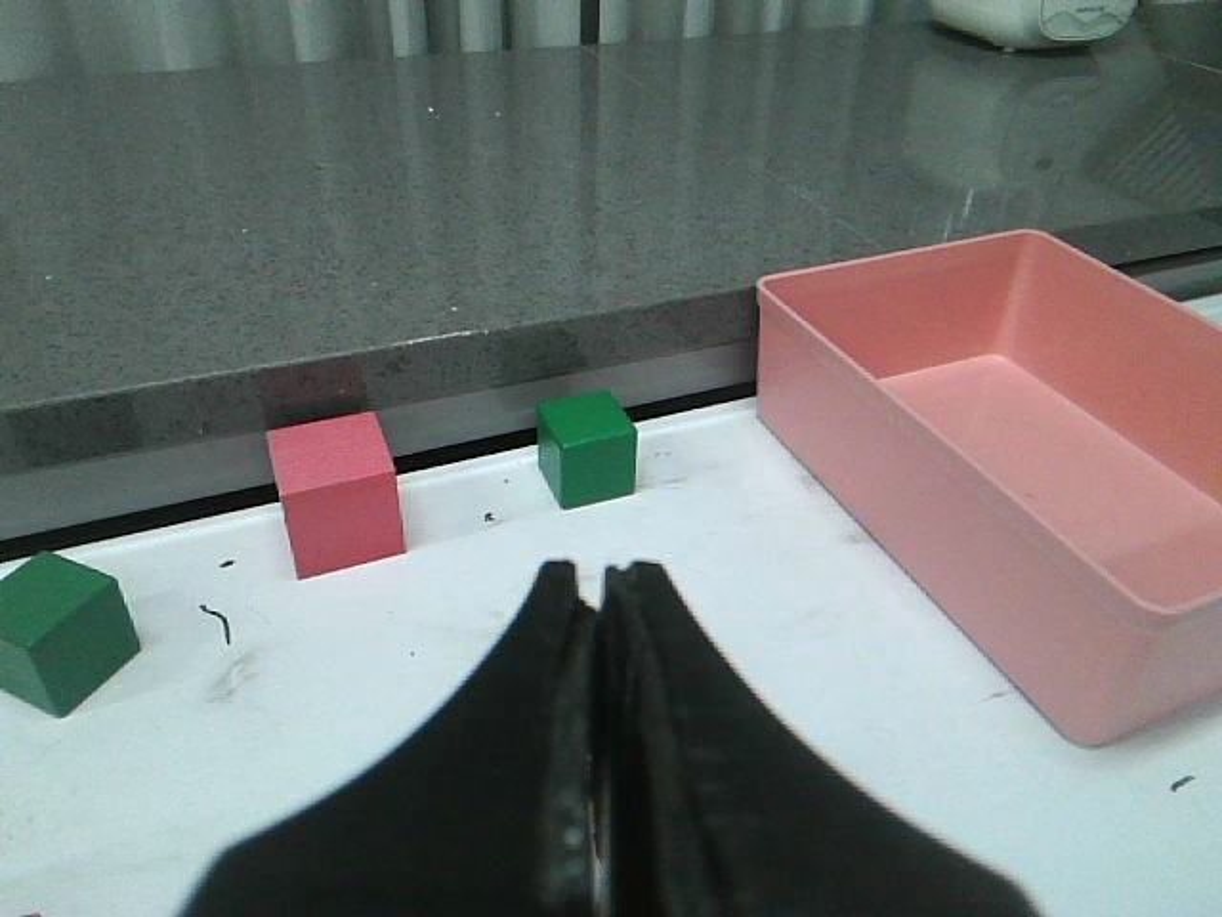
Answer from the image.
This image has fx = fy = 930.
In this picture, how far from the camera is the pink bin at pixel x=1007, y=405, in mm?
668 millimeters
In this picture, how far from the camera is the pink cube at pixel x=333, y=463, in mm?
503 millimeters
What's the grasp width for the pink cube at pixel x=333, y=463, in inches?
2.2 inches
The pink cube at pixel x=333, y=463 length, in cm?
8.2 centimeters
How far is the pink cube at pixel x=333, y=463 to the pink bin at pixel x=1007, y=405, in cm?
46.2 centimeters
